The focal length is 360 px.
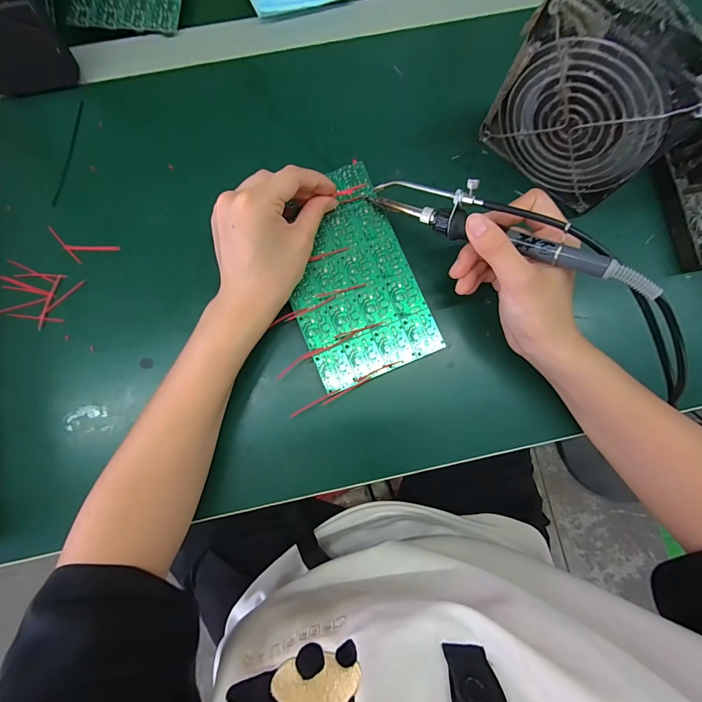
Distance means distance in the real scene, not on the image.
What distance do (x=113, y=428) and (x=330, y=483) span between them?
0.180 metres

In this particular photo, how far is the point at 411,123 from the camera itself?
33.0 centimetres

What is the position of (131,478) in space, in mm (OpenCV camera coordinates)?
(-142, 82, 231)

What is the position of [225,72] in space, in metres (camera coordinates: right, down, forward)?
(-0.114, -0.253, 0.325)

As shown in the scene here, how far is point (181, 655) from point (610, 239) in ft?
1.511

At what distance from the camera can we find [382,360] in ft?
0.933

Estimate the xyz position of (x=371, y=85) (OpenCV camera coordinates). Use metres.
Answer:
(0.020, -0.249, 0.334)

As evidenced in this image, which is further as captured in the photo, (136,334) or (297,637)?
(136,334)

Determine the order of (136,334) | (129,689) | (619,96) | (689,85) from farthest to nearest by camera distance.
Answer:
(136,334) > (619,96) > (689,85) > (129,689)

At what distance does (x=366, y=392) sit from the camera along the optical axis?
0.981ft

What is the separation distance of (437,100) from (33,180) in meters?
0.366

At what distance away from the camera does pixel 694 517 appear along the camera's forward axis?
24.3 cm

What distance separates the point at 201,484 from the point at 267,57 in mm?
375

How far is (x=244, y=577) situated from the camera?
1.401 ft

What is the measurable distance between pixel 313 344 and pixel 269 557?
30.6cm

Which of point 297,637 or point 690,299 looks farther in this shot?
point 690,299

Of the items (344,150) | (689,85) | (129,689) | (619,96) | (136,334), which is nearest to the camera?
(129,689)

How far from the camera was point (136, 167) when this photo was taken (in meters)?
0.315

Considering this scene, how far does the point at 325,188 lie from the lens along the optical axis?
0.889 feet

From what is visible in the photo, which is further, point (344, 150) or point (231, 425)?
point (344, 150)

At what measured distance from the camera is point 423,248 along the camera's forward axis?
311mm

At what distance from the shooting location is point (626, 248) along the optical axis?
31.7 centimetres

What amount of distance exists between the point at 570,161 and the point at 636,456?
0.227 meters
